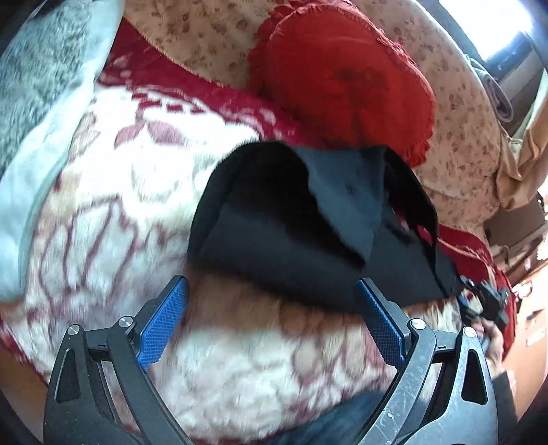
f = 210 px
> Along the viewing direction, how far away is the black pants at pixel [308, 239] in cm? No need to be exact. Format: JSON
{"answer_cm": 15}
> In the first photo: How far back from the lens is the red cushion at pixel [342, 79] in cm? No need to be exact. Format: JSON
{"answer_cm": 27}
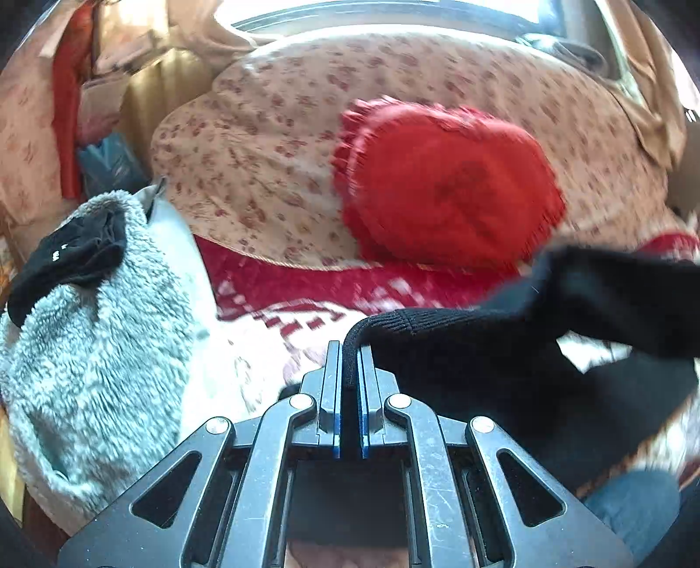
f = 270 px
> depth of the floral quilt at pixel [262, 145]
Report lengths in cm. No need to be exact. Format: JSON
{"answer_cm": 53}
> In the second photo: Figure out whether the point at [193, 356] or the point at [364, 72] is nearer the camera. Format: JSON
{"answer": "point at [193, 356]"}
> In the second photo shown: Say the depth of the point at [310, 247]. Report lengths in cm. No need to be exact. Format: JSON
{"answer_cm": 53}
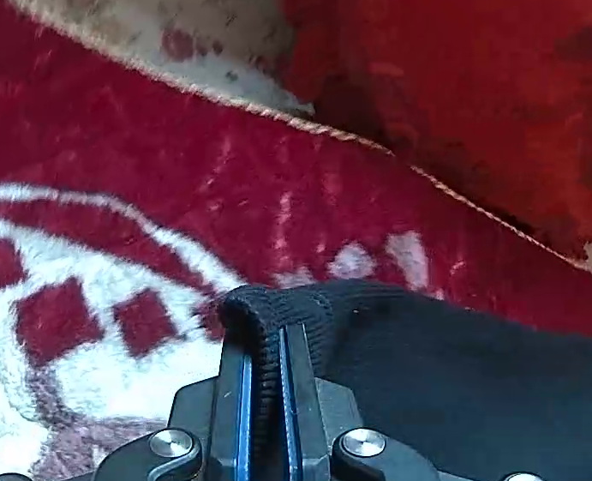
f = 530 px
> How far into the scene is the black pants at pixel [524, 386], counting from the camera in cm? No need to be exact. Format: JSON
{"answer_cm": 20}
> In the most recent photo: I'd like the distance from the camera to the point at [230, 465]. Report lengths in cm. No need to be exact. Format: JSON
{"answer_cm": 8}
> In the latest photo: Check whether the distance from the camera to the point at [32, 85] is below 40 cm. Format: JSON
{"answer": true}
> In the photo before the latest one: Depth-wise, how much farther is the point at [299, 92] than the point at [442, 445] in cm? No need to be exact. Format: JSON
{"answer_cm": 42}
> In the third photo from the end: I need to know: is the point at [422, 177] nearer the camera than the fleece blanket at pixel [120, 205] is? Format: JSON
{"answer": false}
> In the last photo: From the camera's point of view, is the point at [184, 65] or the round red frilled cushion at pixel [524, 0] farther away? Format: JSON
{"answer": "point at [184, 65]"}
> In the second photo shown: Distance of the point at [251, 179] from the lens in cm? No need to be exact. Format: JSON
{"answer_cm": 52}
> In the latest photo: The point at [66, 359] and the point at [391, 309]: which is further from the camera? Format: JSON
{"answer": "point at [391, 309]"}
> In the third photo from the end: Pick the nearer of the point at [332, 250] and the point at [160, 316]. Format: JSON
{"answer": "point at [160, 316]"}
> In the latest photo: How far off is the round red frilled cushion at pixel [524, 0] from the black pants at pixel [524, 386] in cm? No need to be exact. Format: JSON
{"answer_cm": 19}
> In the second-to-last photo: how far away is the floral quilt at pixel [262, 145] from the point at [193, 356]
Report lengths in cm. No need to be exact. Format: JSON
{"answer_cm": 47}
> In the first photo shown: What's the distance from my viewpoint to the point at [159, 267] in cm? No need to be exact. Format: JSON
{"answer_cm": 12}
